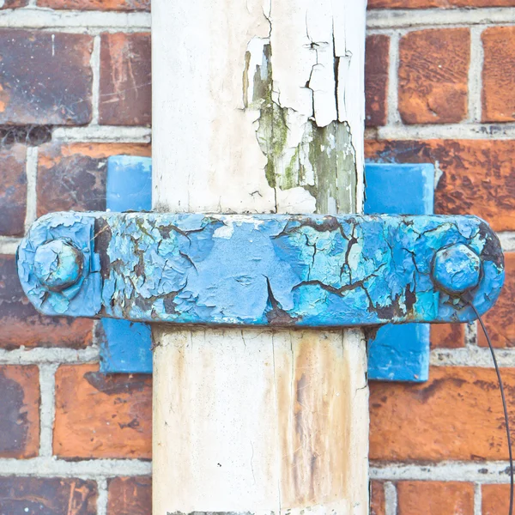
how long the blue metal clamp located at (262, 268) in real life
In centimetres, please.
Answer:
approximately 29.7 cm
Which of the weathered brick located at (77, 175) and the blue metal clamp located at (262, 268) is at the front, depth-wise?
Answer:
the blue metal clamp
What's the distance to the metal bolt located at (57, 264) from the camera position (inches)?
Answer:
approximately 24.5 in
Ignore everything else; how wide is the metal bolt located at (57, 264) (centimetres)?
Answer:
approximately 3.2 cm
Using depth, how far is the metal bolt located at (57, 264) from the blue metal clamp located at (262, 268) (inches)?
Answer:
approximately 5.2 in
